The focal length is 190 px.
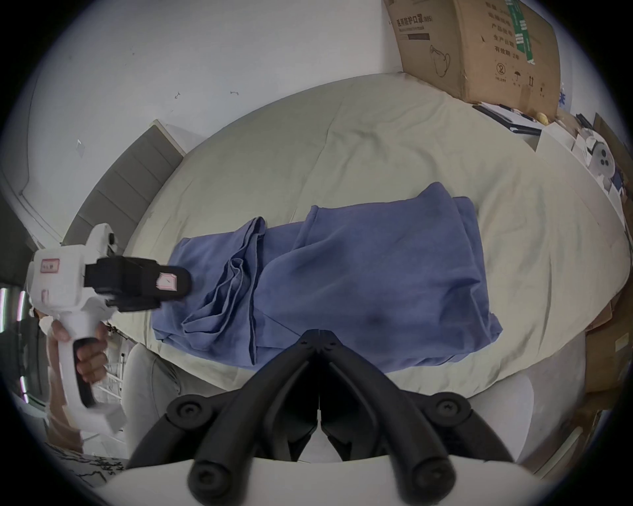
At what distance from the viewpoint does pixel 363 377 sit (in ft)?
0.199

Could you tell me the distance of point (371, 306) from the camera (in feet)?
0.465

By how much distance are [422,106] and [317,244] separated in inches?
18.05

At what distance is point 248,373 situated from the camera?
0.166 m

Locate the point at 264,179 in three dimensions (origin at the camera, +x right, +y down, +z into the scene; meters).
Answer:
(-0.100, -0.143, 0.335)

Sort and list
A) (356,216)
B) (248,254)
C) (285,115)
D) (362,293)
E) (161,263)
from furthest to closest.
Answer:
(285,115) > (161,263) > (248,254) > (356,216) > (362,293)

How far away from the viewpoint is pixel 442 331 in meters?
0.110

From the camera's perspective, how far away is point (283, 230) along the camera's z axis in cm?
23.1

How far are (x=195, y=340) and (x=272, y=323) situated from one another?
0.354ft

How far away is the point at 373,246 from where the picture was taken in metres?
0.165

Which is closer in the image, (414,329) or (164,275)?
(414,329)

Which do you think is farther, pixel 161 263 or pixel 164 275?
pixel 161 263

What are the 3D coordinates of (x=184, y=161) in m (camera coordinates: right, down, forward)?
(-0.806, -0.563, 0.872)

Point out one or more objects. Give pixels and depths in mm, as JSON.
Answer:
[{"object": "bunched ridge", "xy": [235, 283], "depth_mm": 197}]

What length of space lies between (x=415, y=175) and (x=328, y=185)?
12.6 cm

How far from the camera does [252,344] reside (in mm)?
166

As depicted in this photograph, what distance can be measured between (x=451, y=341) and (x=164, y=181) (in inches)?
54.78

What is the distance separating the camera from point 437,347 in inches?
4.19
